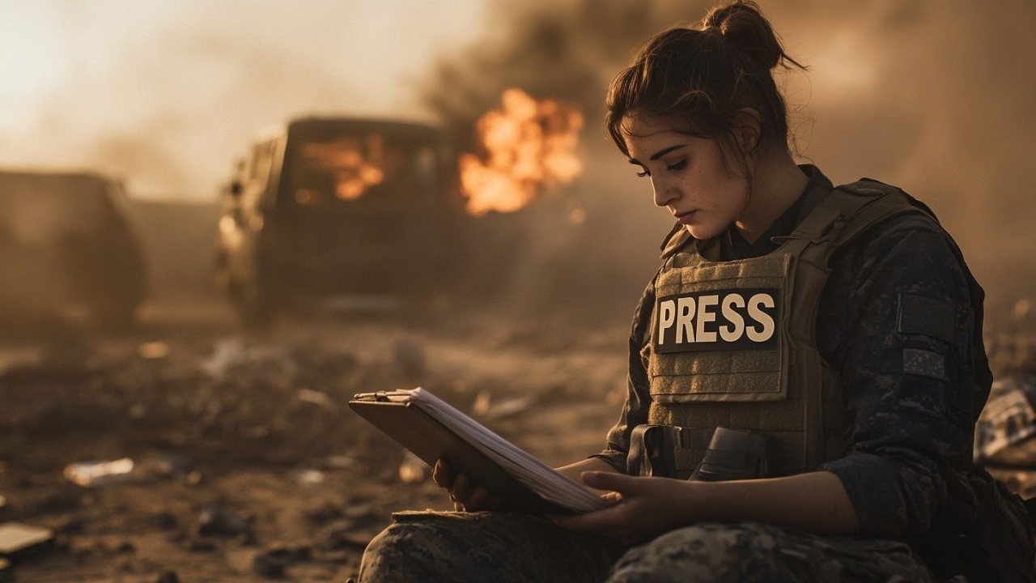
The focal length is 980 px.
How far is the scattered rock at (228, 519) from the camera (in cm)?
449.2
